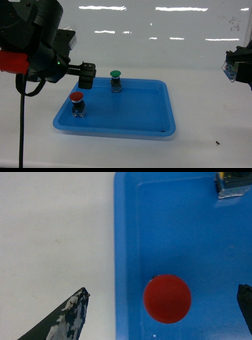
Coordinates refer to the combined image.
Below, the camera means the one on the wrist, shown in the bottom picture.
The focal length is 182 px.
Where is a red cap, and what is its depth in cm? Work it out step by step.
Position in the image: (167, 298)
Opposite edges: (142, 298), (191, 298)
Apparent span = 191 - 142 = 49 px
Physical span: about 3.8 cm
Distance = focal length * physical span / apparent span = 182 * 3.8 / 49 = 14.1 cm
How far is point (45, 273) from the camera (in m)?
0.236
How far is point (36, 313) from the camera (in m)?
0.226
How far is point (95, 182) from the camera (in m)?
0.258
